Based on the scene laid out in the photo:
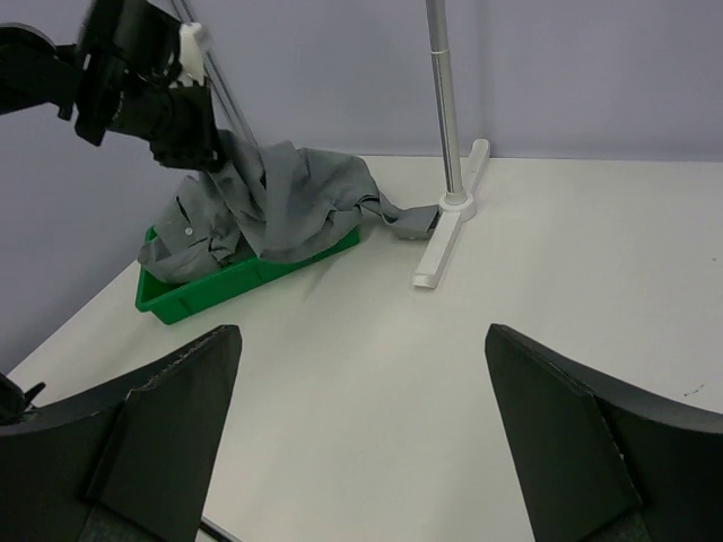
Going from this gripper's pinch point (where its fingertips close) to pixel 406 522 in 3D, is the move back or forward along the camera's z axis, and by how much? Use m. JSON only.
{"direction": "forward", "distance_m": 0.258}

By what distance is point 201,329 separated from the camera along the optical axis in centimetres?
68.2

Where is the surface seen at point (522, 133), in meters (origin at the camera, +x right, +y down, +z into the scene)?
(0.275, -0.250, 0.775)

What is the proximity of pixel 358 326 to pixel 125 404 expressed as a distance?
51.9cm

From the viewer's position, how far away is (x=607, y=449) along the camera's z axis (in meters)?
0.076

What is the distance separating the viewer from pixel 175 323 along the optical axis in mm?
709

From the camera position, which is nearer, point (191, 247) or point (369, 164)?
point (191, 247)

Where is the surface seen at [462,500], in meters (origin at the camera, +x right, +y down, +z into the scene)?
(0.090, 0.209, 0.408)

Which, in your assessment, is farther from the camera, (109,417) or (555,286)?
(555,286)

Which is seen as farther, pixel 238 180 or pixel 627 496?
pixel 238 180

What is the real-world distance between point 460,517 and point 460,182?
0.462 meters

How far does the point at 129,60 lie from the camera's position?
38.2 cm

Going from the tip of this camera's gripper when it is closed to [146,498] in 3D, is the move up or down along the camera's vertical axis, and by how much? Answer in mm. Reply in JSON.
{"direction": "down", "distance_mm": 25}

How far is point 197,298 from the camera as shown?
689mm

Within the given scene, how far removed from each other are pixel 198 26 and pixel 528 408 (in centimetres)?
50.5

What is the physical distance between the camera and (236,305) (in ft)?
2.299

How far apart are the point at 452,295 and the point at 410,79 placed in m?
0.437

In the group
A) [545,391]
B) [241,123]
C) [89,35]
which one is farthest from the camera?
[241,123]

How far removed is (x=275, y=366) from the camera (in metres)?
0.588

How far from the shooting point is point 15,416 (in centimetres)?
49.3

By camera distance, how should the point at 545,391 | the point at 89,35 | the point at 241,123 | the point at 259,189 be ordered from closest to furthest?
the point at 545,391 → the point at 89,35 → the point at 259,189 → the point at 241,123

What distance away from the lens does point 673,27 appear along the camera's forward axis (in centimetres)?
57.2

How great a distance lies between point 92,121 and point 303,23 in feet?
1.816

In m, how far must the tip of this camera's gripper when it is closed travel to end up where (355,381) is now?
0.402

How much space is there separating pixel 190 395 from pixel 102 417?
0.035 meters

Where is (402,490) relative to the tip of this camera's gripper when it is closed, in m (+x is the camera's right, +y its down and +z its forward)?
(0.037, 0.190, 0.280)

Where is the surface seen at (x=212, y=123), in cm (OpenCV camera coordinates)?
(-17.1, -17.0, 49.1)
